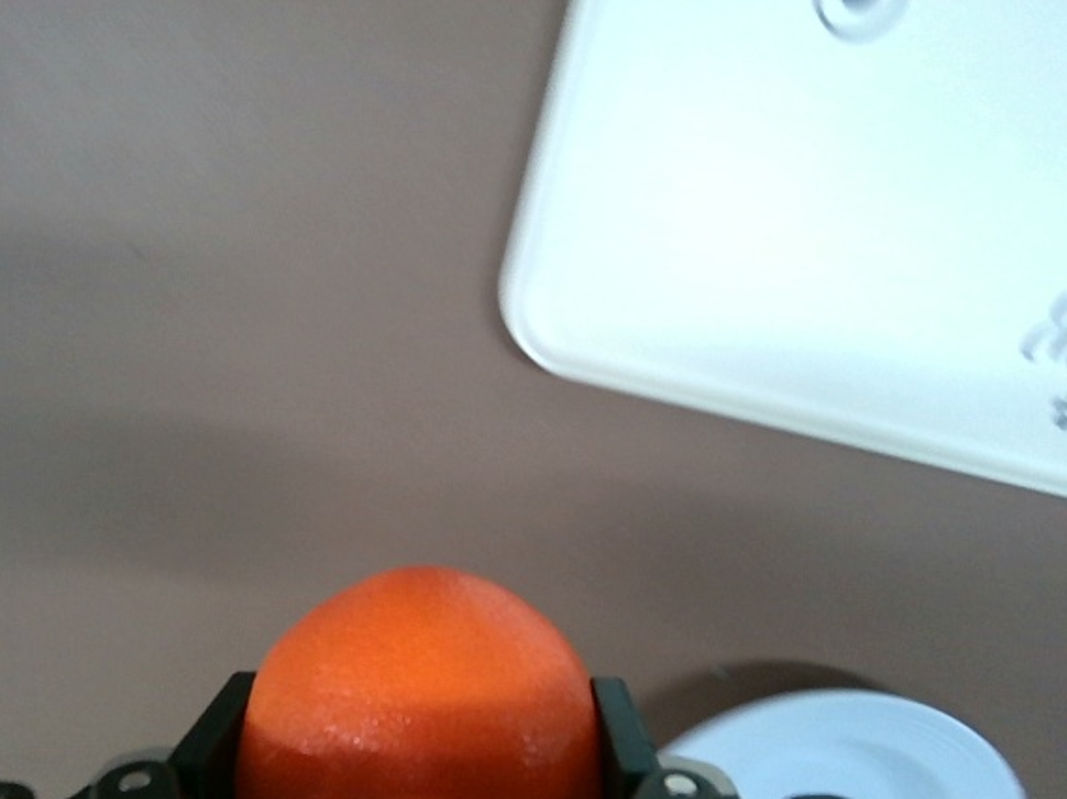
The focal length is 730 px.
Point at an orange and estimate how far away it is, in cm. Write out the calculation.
Pixel: (420, 738)
Endpoints: (242, 732), (596, 732)
Apparent size = 596 - 242 = 354 px
Actual size ≈ 6.5 cm
Depth = focal length · actual size / apparent size = 730 · 6.5 / 354 = 13.4 cm
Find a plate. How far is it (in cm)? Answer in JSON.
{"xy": [876, 749], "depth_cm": 36.5}
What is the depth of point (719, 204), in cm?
29.9
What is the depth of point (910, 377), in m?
0.32
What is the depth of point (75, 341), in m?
0.32
